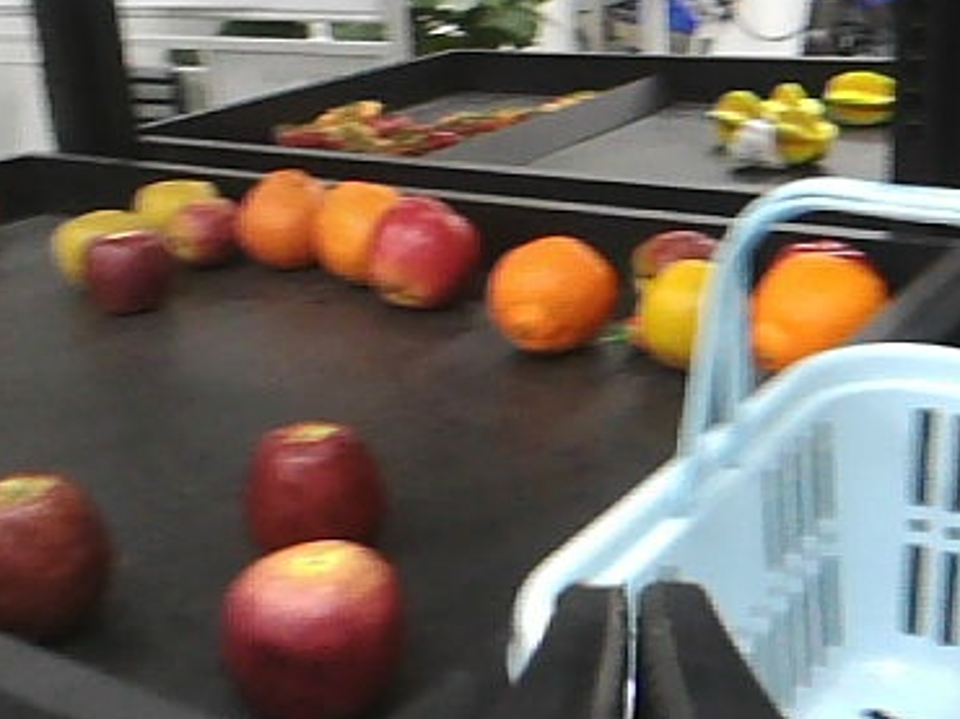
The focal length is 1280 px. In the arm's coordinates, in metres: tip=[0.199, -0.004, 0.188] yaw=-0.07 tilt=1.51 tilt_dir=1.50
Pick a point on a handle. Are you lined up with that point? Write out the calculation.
Handle: pixel (725, 372)
Spot straight below the gripper: below the picture
Error right in the picture ~ 0.035 m
Error up in the picture ~ 0.323 m
Picture right, in the arm's axes = (cos(yaw), sin(yaw)) = (cos(-0.07), sin(-0.07)) = (0.998, -0.070)
Picture up, in the arm's axes = (-sin(yaw), cos(yaw)) = (0.070, 0.998)
Move = error right * picture right + error up * picture up = 0.035 * (0.998, -0.070) + 0.323 * (0.070, 0.998) = (0.058, 0.320) m
New position = tip + move = (0.199, -0.004) + (0.058, 0.320) = (0.257, 0.316) m
Distance to move = sqrt(0.058**2 + 0.320**2) = 0.325 m
Lined up (within 0.02 m)? 0.325 >= 0.02, so no
